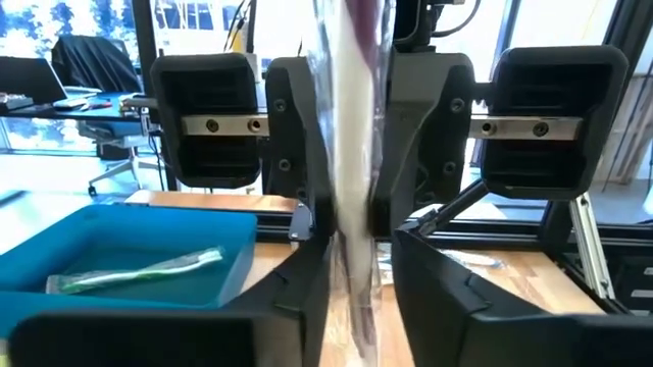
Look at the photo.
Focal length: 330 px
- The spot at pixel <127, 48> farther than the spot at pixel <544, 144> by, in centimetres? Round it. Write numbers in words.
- Two hundred thirty-three centimetres
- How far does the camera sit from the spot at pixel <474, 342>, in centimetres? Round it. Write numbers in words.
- Six centimetres
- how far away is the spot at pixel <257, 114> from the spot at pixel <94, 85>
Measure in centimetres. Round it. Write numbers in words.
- Two hundred eighty-five centimetres
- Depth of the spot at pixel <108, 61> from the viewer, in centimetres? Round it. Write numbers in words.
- Two hundred thirty-six centimetres
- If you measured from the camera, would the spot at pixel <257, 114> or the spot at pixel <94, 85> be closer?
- The spot at pixel <257, 114>
